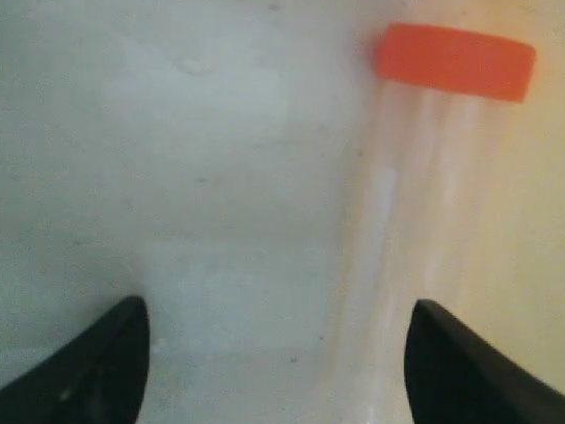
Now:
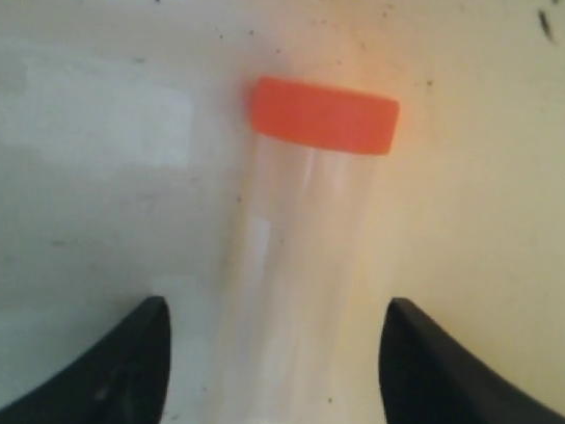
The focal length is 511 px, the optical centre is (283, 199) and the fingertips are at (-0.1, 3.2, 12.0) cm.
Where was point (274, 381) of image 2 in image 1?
[389, 338]
